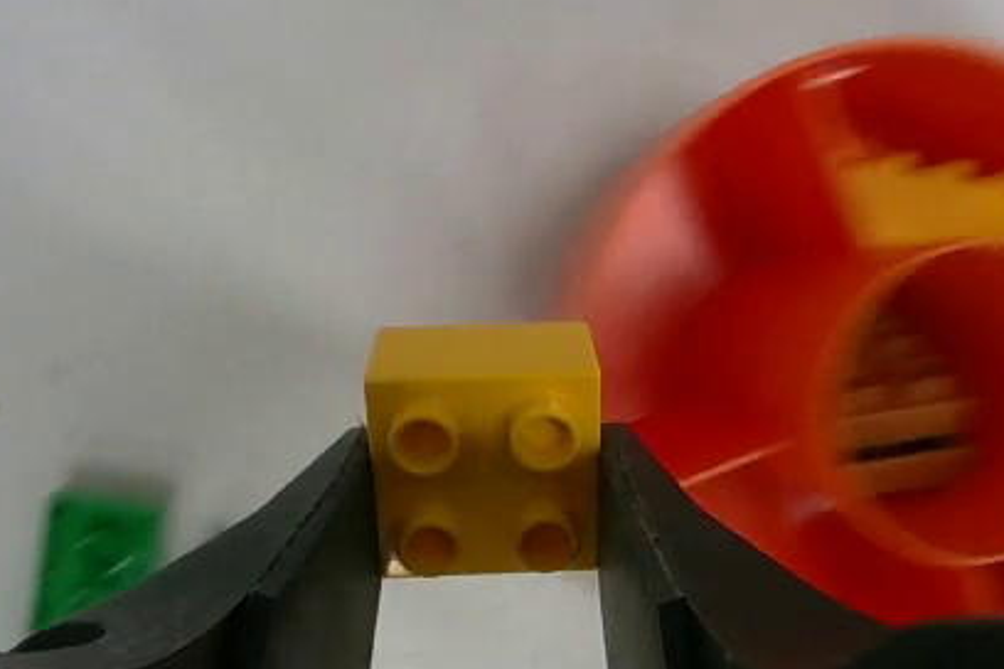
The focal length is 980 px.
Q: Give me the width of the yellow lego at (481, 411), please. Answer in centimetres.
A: My estimate is 3.0 centimeters.
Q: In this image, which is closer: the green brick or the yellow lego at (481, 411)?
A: Should be the yellow lego.
